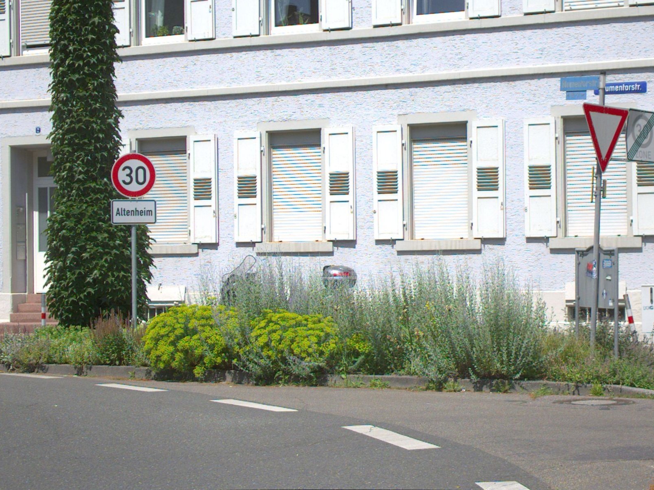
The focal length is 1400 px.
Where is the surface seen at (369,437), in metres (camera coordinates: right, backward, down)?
(0.33, -10.76, 1.47)

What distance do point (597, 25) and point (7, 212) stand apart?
11381mm

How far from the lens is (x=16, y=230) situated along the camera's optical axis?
26.1 meters

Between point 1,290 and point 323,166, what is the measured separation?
681cm

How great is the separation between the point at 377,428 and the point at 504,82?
11.9 m

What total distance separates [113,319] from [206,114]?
6.17 m

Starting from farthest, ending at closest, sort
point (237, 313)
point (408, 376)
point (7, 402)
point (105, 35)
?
point (105, 35) → point (237, 313) → point (408, 376) → point (7, 402)

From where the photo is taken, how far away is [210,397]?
48.4ft

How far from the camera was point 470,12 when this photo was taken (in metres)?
25.1

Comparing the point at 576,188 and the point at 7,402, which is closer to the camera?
the point at 7,402

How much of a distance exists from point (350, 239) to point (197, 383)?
6.94 metres

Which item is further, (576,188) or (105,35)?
(576,188)

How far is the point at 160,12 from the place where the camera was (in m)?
25.3

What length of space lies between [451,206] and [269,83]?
386 centimetres

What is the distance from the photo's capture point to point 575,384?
14.7 meters

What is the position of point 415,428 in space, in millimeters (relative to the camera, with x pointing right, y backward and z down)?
(717, -11360, 1478)

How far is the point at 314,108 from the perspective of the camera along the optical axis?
23.7 metres

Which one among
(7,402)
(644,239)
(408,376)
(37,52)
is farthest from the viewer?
(37,52)

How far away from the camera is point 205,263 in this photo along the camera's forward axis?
963 inches

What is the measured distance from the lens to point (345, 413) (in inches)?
498

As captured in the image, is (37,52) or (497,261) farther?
(37,52)

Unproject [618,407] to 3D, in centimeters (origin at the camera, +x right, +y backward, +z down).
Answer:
(279, -1341, 155)

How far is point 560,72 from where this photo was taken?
72.0 ft
